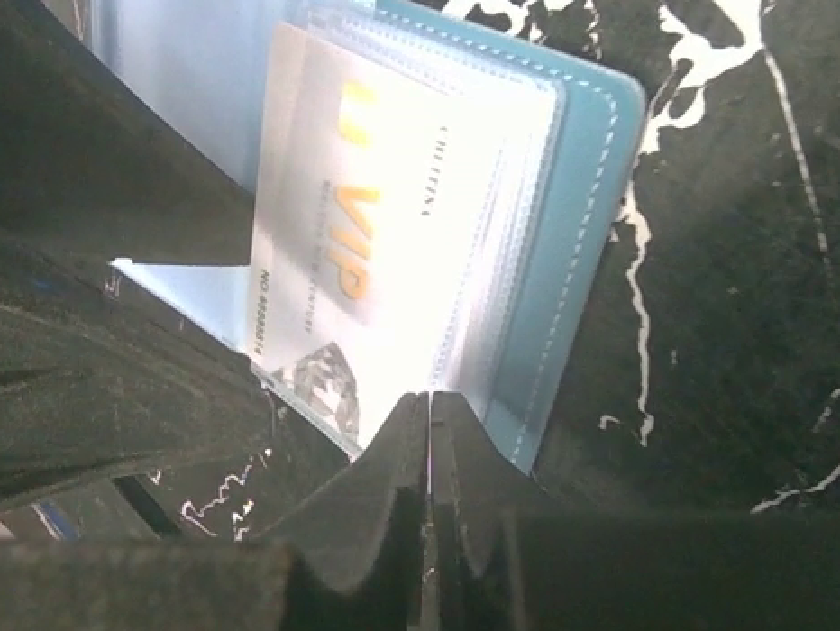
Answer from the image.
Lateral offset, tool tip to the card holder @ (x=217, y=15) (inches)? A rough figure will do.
left 2
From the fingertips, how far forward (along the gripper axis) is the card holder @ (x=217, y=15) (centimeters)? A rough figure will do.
9
